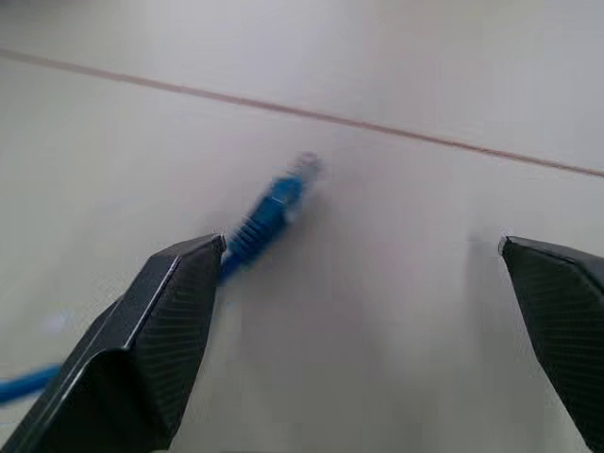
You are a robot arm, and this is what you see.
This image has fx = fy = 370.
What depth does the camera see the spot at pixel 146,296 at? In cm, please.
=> 6.4 centimeters
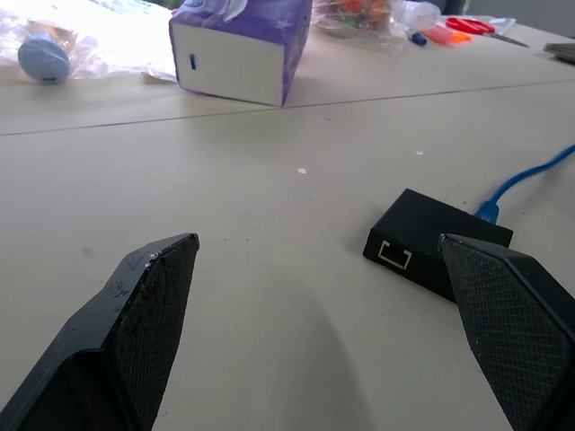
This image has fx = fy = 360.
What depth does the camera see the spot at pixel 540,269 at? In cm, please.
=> 7.0 centimeters
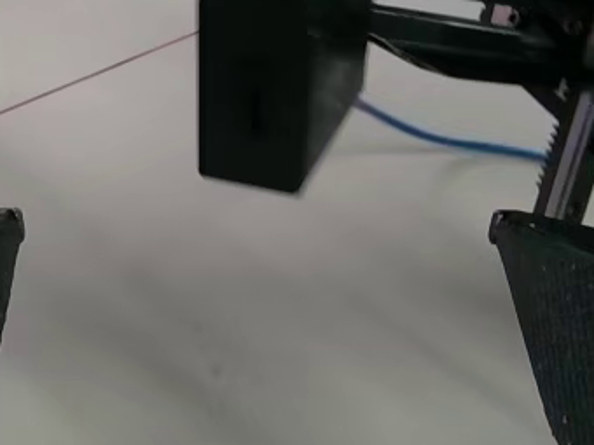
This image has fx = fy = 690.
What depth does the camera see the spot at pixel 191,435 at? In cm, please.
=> 21.2 centimeters
